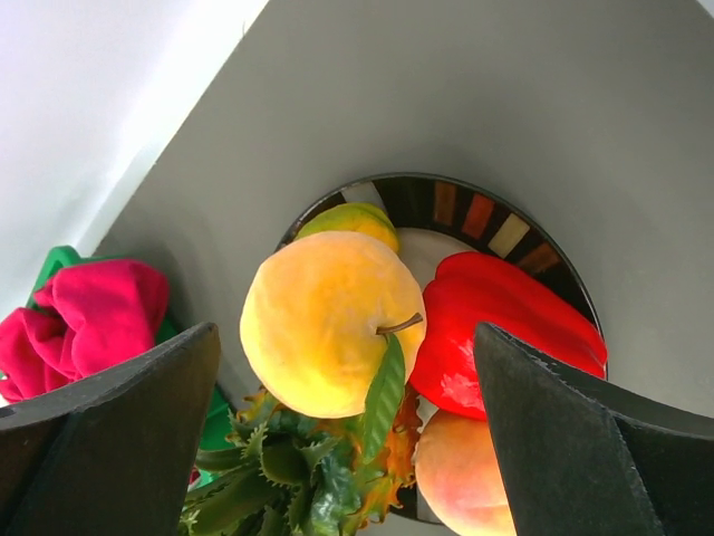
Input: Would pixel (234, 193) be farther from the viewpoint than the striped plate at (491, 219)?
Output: Yes.
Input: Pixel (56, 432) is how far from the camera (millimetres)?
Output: That's 67 millimetres.
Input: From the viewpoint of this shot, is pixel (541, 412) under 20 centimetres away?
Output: Yes.
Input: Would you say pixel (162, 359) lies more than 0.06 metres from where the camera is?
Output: Yes.
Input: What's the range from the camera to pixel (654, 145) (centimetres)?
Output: 21.3 centimetres, roughly.
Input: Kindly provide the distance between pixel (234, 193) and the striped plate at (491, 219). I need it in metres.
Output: Around 0.204 metres, point to point.
